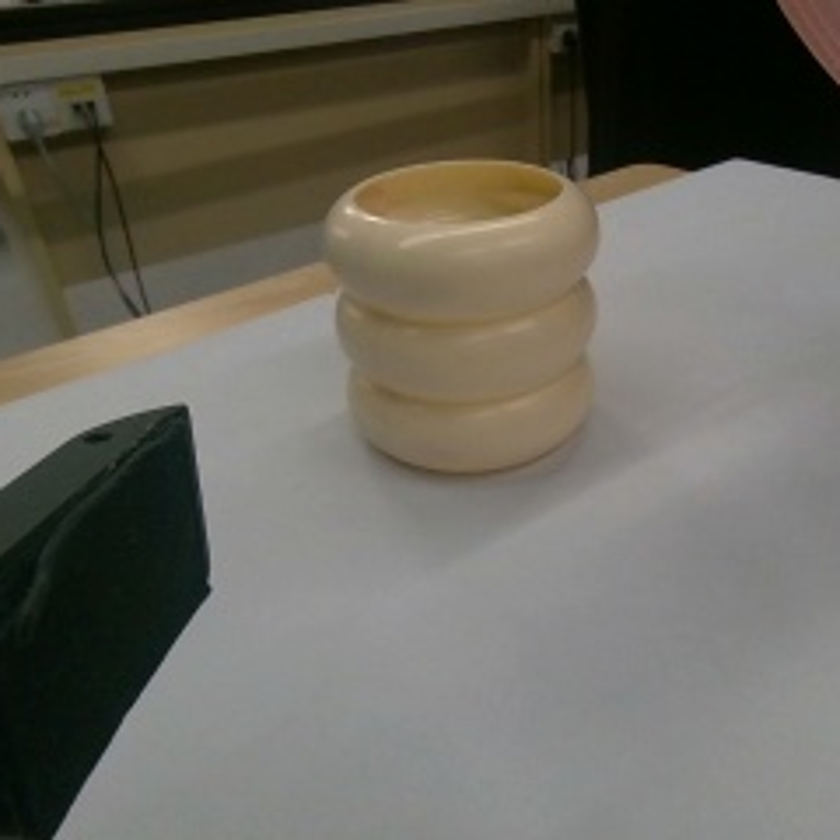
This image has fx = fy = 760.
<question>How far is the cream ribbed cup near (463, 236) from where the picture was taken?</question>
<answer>248 millimeters</answer>
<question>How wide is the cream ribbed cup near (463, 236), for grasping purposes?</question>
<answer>96 millimeters</answer>
